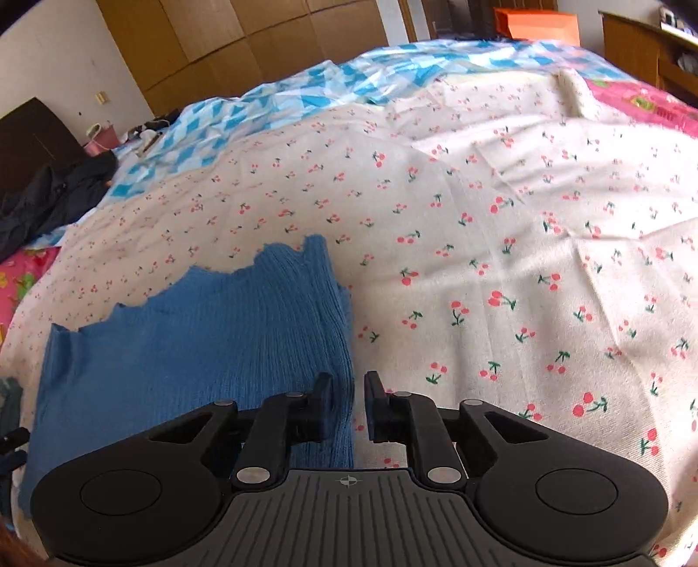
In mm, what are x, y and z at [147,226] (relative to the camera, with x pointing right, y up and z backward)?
(-309, 115, -419)

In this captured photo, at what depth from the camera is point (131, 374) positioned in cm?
19.4

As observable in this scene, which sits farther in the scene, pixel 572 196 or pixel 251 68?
pixel 251 68

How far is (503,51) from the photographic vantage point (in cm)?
52.4

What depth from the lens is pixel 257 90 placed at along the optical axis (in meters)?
0.841

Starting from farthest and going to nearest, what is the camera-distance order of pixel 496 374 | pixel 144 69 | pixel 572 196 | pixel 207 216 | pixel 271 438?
pixel 144 69 > pixel 207 216 > pixel 572 196 > pixel 496 374 > pixel 271 438

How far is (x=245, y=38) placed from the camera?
145.5 cm

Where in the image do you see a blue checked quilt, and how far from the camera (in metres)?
[305, 100], 0.543 metres

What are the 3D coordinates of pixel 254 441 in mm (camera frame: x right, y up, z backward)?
(-23, -33, -70)

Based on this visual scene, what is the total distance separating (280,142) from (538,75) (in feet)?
1.491

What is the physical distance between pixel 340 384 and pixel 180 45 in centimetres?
235.3

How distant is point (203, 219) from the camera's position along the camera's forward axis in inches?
13.88

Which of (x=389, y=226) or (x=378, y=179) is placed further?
(x=378, y=179)

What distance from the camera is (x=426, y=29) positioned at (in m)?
2.671

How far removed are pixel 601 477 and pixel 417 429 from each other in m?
0.046

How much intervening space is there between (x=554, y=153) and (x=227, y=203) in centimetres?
36.3

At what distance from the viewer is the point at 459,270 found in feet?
0.693

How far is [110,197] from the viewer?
61.1cm
